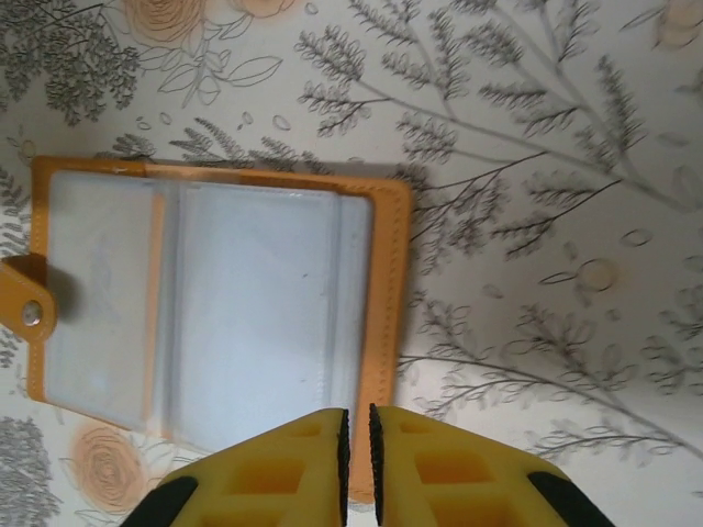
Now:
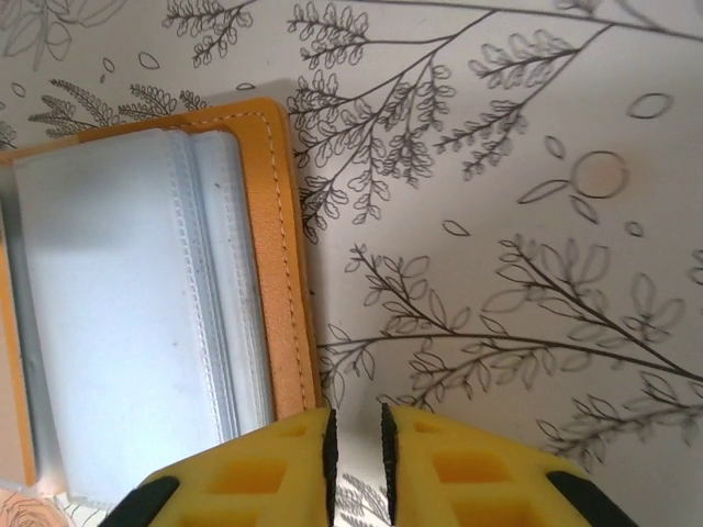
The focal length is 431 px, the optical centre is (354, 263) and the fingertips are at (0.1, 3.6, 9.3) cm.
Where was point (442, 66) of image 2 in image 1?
[504, 180]
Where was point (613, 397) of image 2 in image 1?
[580, 423]
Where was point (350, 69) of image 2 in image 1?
[438, 167]
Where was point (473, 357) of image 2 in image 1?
[490, 381]
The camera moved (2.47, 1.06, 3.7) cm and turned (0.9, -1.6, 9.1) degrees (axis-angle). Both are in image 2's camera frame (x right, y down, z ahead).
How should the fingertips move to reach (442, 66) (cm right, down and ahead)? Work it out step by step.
In image 1: (504, 180)
Lens distortion: small
With the camera's turn undone = (504, 180) rotated by (-0.9, 1.6, -9.1) degrees = (502, 162)
Parallax in y = 162 − 66 = 96 px
Pixels from centre = 162 − 263 = -101 px
Depth = (focal length × move down − pixels from centre × move ahead) ÷ parallax = (431 × 1.06 − (-101) × 3.7) ÷ 96 = (456.86 − (-373.7)) ÷ 96 = 830.56 ÷ 96 = 8.7 cm
Right of the camera = (x − centre x) × depth ÷ focal length = (442 − 354) × 8.7 ÷ 431 = 1.8 cm
Down from the camera = (y − centre y) × depth ÷ focal length = (66 − 263) × 8.7 ÷ 431 = -4.0 cm
Offset = (right, down, depth) − fingertips = (1.8, -4.0, 8.7) − (0.1, 3.6, 9.3) = (1.7, -7.6, -0.6) cm
Between the fingers? no
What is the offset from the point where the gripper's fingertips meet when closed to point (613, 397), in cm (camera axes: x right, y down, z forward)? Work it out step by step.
In image 1: (580, 423)
Lens distortion: small
With the camera's turn undone = (580, 423) rotated by (-0.9, 1.6, -9.1) degrees = (620, 394)
Parallax in x = 620 − 613 = 7 px, too small to triangulate
Depth by eye ≈ 8.3 cm
Right of the camera = (x − centre x) × depth ÷ focal length = (613 − 354) × 8.3 ÷ 431 = 5.0 cm
Down from the camera = (y − centre y) × depth ÷ focal length = (397 − 263) × 8.3 ÷ 431 = 2.6 cm
Offset = (right, down, depth) − fingertips = (5.0, 2.6, 8.3) − (0.1, 3.6, 9.3) = (4.9, -1.0, -1.0) cm
Between the fingers? maybe
